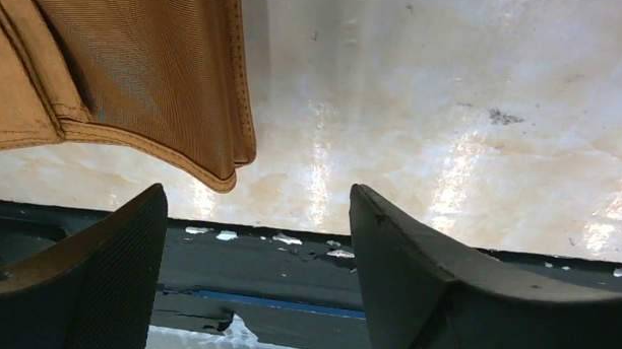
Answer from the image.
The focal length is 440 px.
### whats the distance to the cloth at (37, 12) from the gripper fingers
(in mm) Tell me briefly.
About 99 millimetres from the cloth.

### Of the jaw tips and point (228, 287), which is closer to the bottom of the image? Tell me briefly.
Point (228, 287) is nearer the bottom of the image than the jaw tips.

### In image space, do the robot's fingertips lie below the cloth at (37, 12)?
Yes.

